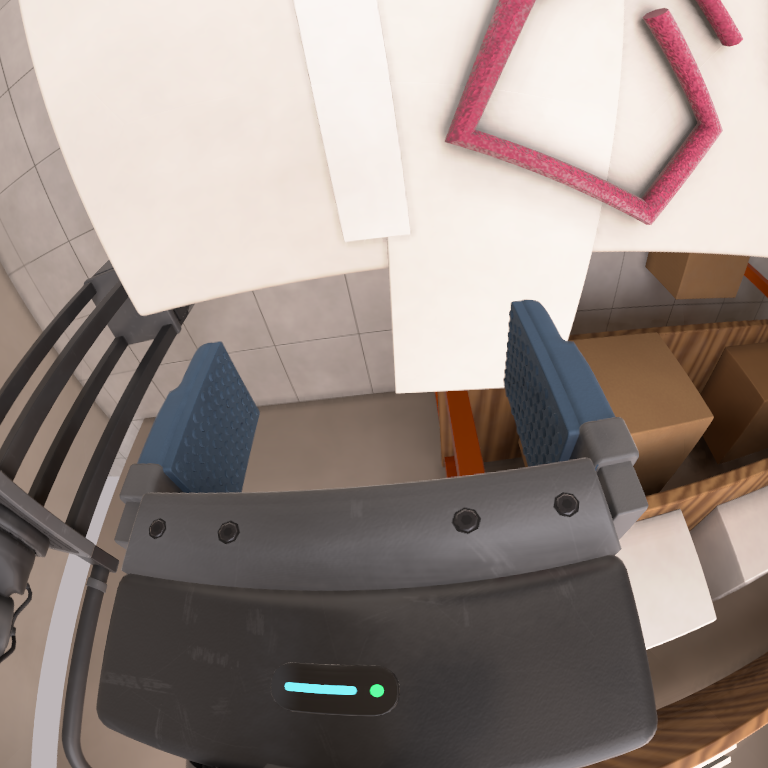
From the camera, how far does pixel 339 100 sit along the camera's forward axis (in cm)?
19.7

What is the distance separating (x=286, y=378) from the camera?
140.6cm

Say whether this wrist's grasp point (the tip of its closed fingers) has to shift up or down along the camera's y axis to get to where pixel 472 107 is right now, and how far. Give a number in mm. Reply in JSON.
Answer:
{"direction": "up", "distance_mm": 157}

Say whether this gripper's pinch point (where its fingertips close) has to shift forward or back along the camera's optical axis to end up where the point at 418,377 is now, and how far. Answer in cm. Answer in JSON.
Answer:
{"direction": "forward", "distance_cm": 24.3}

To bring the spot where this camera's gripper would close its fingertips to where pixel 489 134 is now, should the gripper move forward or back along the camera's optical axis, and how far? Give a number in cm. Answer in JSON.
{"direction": "forward", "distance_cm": 7.0}

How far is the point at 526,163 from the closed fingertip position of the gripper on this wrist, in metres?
0.183

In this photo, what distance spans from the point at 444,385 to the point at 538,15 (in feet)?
1.091

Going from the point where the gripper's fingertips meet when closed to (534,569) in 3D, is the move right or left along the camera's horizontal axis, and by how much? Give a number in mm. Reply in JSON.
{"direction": "right", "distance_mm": 29}

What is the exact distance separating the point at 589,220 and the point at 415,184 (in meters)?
0.140

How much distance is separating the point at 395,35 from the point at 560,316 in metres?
0.265

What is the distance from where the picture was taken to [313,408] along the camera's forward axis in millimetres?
1460

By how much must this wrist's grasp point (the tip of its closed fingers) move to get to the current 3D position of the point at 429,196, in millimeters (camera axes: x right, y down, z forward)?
(37, -124, 116)

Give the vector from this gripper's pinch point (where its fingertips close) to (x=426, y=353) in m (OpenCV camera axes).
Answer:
(0.044, -0.021, 0.221)

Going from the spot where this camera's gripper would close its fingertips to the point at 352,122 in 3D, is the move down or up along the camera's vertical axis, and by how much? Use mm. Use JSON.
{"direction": "up", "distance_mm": 161}

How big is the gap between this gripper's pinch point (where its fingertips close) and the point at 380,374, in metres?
1.270

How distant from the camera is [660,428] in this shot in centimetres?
60.0

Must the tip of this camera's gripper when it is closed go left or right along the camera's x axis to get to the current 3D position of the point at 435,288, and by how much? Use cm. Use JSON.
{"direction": "right", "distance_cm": 4.7}

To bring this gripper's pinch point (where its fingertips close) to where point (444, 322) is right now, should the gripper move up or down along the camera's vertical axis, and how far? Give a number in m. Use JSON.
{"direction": "up", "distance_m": 0.046}

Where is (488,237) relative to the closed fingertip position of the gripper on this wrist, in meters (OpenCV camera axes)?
(0.084, -0.103, 0.138)

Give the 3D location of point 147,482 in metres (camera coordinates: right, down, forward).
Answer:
(-0.059, 0.024, 0.081)
